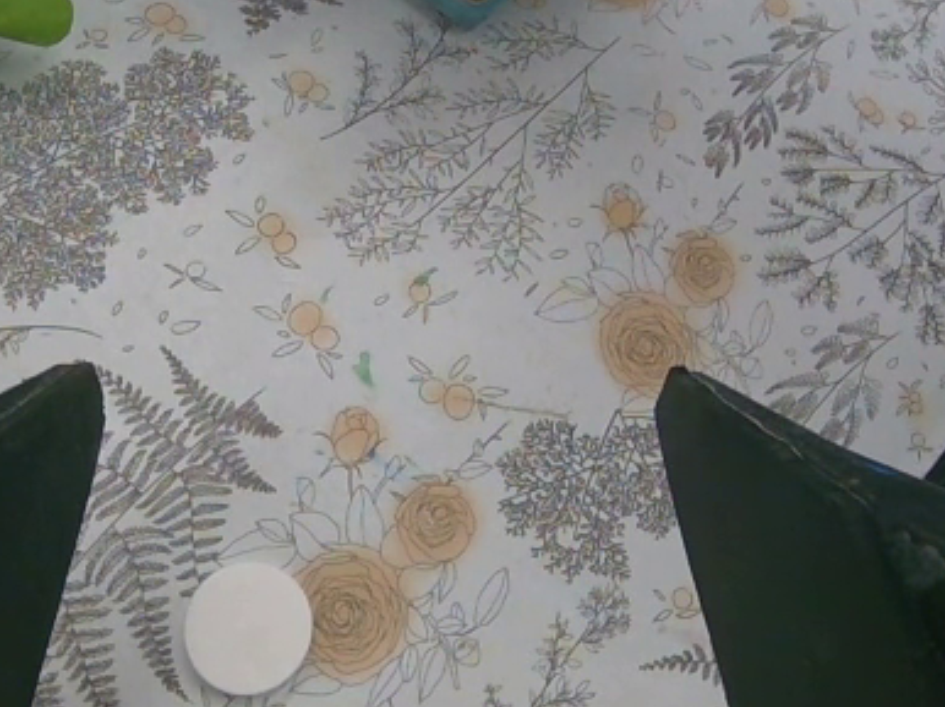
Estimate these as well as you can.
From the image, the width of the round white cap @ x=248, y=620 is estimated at 0.038 meters.
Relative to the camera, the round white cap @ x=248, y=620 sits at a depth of 0.297 meters.
